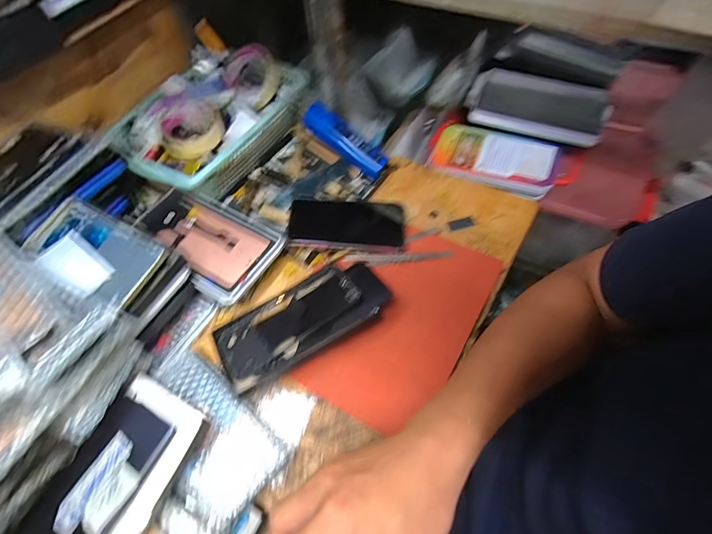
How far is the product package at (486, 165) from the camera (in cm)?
52.9
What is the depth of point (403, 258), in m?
0.438
